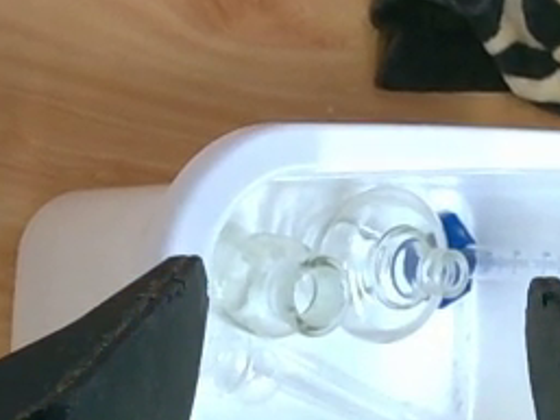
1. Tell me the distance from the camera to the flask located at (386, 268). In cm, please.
~40.8 centimetres
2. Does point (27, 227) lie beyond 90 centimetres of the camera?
no
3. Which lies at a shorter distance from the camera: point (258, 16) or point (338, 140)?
point (338, 140)
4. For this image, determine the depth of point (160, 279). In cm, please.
~13.6 centimetres
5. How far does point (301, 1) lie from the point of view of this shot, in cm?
~45.0 centimetres
